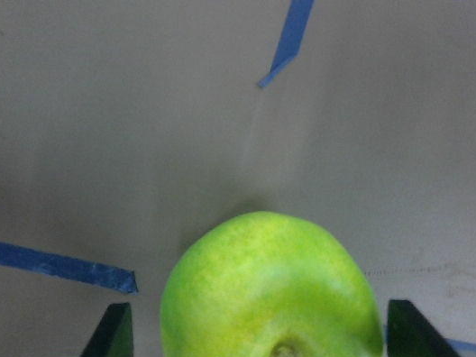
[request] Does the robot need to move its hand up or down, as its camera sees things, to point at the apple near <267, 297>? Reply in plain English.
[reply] In the wrist camera frame, the gripper points at the apple near <267, 297> by going up.
